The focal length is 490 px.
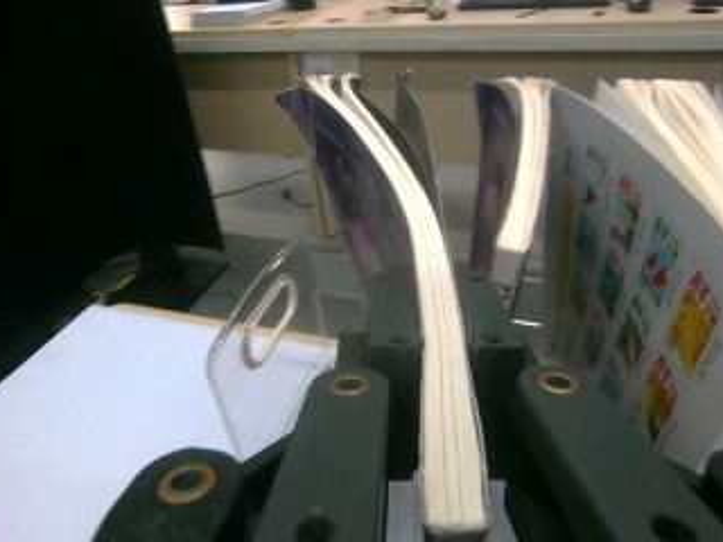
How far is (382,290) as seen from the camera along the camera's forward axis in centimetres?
9.6

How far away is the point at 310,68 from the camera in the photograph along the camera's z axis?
1528mm

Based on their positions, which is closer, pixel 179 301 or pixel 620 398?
pixel 620 398

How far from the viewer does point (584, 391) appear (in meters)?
0.067

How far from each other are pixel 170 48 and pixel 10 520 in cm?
121.7

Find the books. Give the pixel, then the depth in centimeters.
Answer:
(681, 306), 15.5 centimeters

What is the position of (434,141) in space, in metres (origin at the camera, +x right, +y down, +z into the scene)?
(0.234, -0.411, 1.547)

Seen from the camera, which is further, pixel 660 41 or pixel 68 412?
pixel 660 41

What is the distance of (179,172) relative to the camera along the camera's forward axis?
1.509 m

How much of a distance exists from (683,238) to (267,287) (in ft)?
0.849

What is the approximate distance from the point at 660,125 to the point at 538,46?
1262 mm

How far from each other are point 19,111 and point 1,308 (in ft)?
1.688

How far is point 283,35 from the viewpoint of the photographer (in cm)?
149.2

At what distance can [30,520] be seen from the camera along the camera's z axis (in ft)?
1.215

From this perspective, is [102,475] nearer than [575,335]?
No

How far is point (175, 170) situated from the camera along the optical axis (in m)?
1.503

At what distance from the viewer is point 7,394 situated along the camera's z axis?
1.574 feet

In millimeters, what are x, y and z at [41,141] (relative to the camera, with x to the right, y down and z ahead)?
(-863, -352, 1352)
